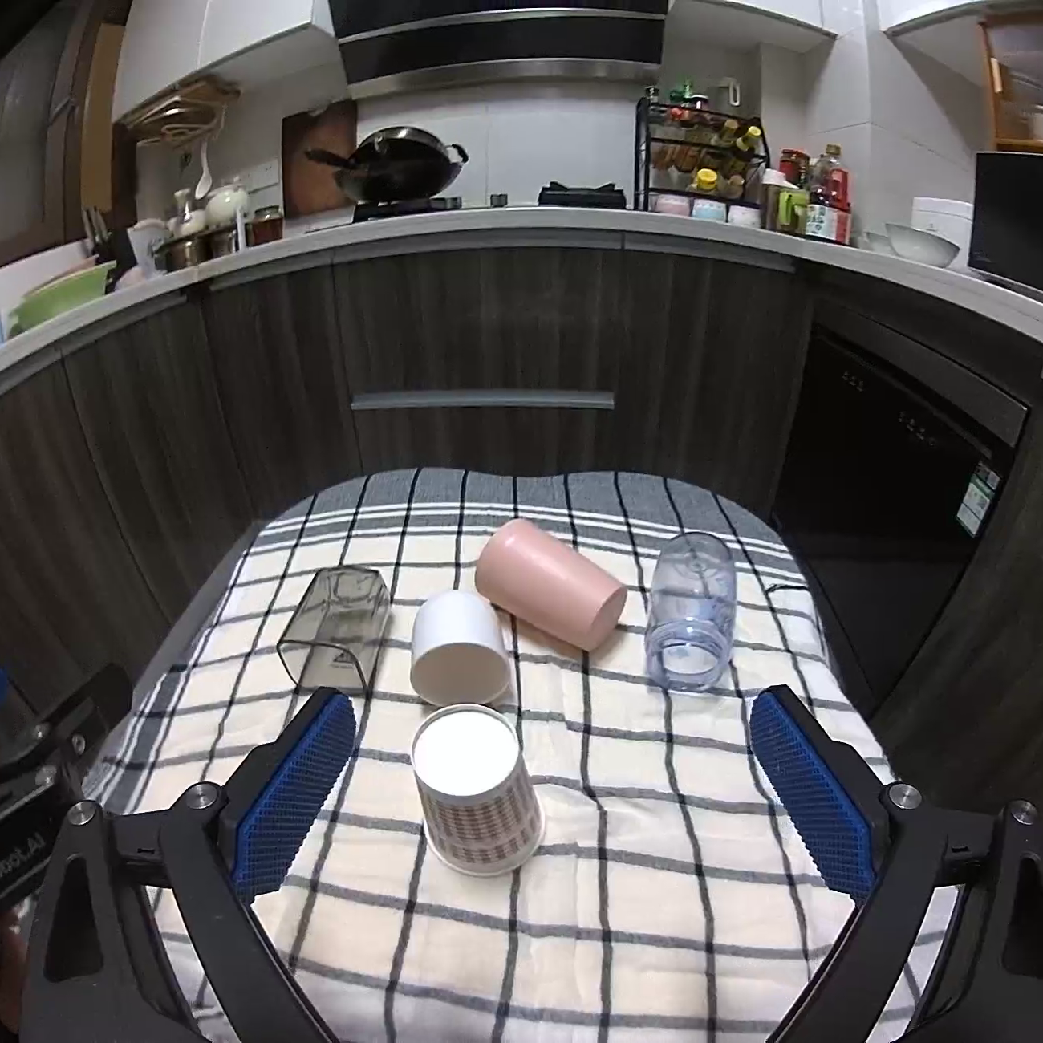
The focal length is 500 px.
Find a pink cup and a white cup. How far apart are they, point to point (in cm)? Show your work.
Pink cup: pixel (549, 582), depth ≈ 37.0 cm
White cup: pixel (459, 648), depth ≈ 30.8 cm
Gap in the image plane ≈ 6.9 cm
Depth gap = 37.0 − 30.8 = 6.2 cm
Distance = √(gap in the image plane² + depth gap²) = √(6.9² + 6.2²) = 9.3 cm
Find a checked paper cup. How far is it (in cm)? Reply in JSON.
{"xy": [477, 795], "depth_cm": 19.6}
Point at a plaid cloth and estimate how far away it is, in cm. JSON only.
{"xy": [626, 883], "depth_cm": 23.7}
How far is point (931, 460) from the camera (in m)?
0.519
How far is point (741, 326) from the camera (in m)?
0.899
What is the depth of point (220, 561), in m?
1.090
